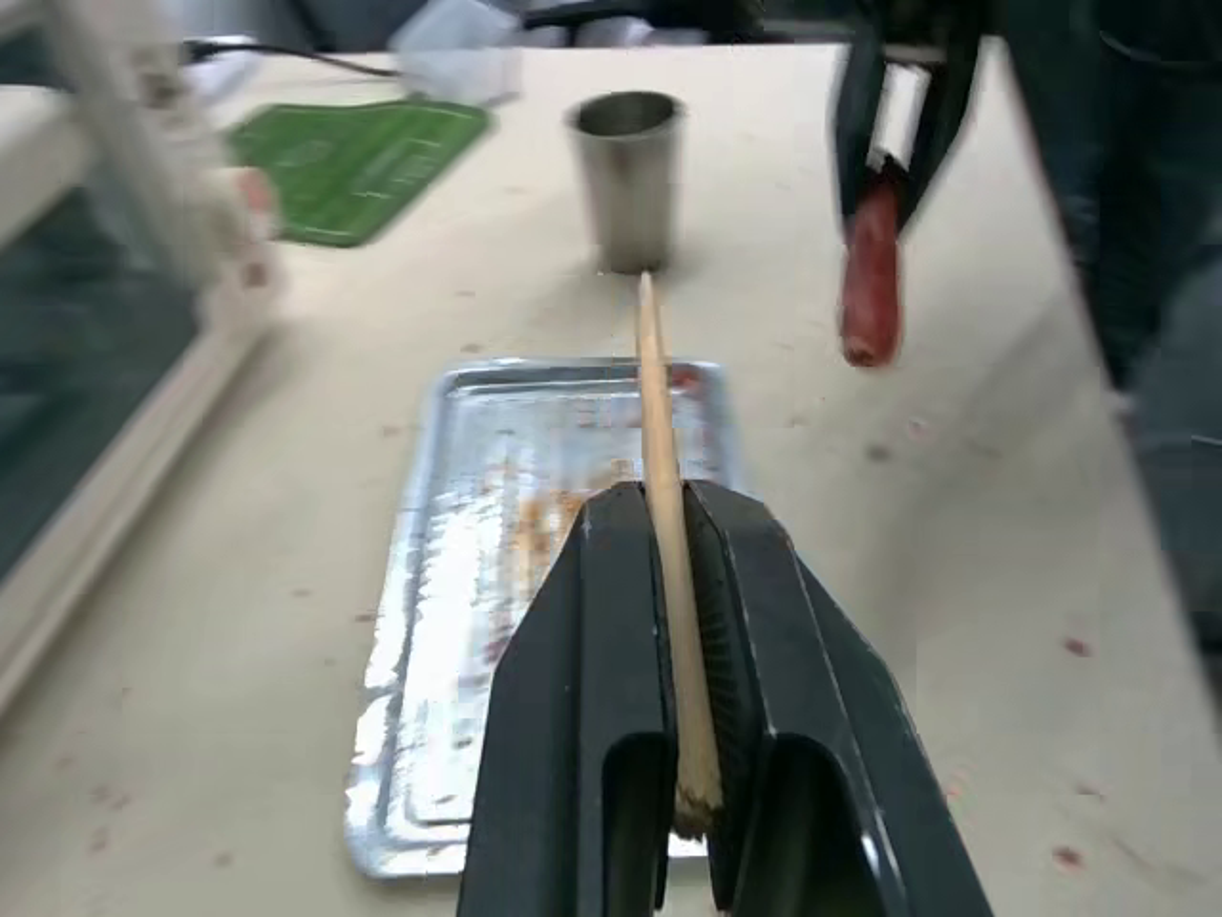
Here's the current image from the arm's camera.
* **direct distance the metal cup–the wooden skewer:** 33 centimeters
* **lens-to-wooden skewer distance:** 10 centimeters
* **approx. length of the metal cup:** 10 centimeters
